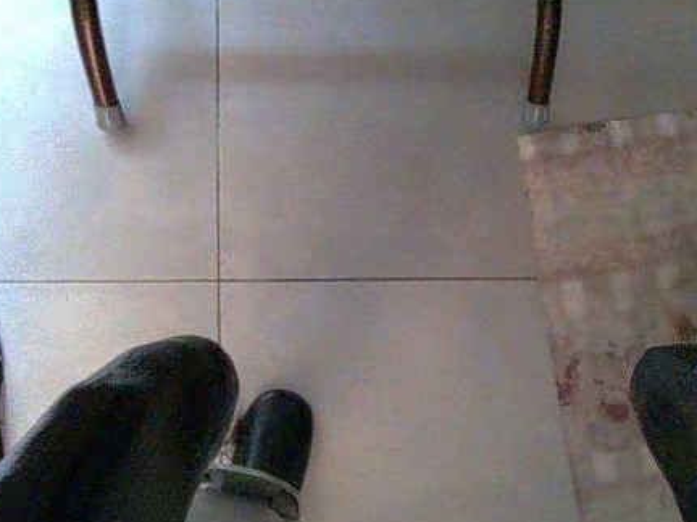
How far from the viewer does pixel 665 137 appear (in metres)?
0.665

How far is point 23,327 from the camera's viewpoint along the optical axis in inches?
25.46

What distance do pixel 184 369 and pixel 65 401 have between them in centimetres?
1.9

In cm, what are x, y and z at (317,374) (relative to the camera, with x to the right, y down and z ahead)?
(-3.0, 11.3, 64.4)

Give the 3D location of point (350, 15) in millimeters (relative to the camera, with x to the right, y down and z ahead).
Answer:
(3, -241, 661)

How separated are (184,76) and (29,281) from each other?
247 mm

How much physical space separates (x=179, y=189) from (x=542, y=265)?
1.206 feet

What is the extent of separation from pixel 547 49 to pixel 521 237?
7.09 inches

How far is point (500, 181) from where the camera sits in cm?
65.9

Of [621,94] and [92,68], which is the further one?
[621,94]

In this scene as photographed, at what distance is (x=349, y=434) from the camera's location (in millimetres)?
641

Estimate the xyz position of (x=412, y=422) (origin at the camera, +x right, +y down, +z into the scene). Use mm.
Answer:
(64, 162, 643)

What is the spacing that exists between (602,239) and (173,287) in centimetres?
43.2

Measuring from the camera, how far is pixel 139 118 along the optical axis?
25.89 inches

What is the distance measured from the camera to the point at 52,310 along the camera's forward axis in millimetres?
648

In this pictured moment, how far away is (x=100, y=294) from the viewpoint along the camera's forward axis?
2.127 feet

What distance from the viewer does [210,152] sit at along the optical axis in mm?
656

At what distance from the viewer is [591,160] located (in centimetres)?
66.3

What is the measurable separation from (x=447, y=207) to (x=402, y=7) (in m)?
0.203
